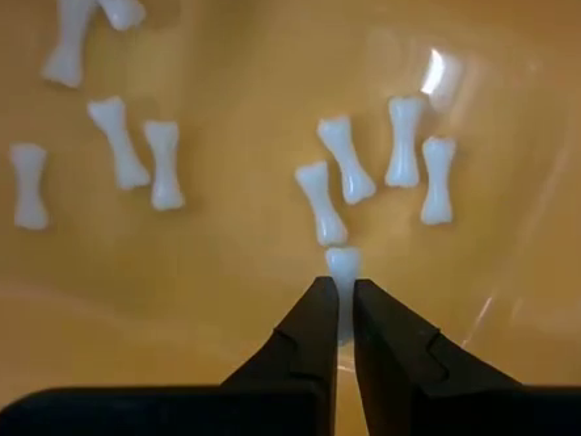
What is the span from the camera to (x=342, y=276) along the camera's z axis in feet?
0.34

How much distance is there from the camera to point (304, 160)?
0.395 feet

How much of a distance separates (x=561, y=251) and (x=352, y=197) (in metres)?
0.07

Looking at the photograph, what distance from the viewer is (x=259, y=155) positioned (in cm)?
12.0

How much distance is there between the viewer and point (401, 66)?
11.2cm

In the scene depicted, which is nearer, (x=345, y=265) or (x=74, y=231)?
(x=345, y=265)

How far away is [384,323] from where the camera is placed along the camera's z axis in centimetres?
7.8

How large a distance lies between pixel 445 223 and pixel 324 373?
0.08 metres

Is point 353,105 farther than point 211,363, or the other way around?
point 211,363

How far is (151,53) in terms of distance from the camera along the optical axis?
112mm

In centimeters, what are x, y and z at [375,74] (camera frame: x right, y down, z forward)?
(2.3, -3.8, 11.3)

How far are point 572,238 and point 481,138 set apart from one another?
0.05 meters

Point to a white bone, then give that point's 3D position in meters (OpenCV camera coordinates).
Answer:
(342, 263), at (0.013, 0.011, 0.105)

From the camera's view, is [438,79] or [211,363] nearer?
[438,79]

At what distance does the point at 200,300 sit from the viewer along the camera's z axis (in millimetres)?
134

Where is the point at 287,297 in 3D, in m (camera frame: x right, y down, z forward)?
(-0.001, 0.025, 0.134)

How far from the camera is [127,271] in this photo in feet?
0.43

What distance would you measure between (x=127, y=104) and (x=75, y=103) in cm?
1.4
